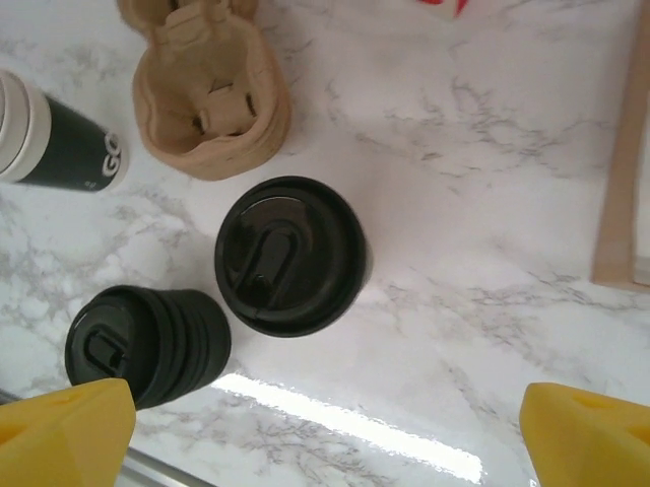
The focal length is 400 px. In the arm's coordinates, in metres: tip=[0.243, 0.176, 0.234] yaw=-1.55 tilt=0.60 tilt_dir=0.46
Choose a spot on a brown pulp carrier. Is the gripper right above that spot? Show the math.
Brown pulp carrier: at (203, 112)
Going straight down, the gripper lands at: (409, 322)
Gap right in the image ≈ -0.158 m
Gap up in the image ≈ 0.168 m
Image right, in the arm's axes = (cos(yaw), sin(yaw)) = (cos(-1.55), sin(-1.55)) = (0.021, -1.000)
Image up, in the arm's axes = (-sin(yaw), cos(yaw)) = (1.000, 0.021)
Move = gap right × image right + gap up × image up = -0.158 × (0.021, -1.000) + 0.168 × (1.000, 0.021) = (0.165, 0.162) m
Target = tip + move = (0.243, 0.176) + (0.165, 0.162) = (0.408, 0.338) m
Length of the move = √(0.165² + 0.162²) = 0.231 m
Lined up (within 0.02 m)? 0.231 ≥ 0.02, so no
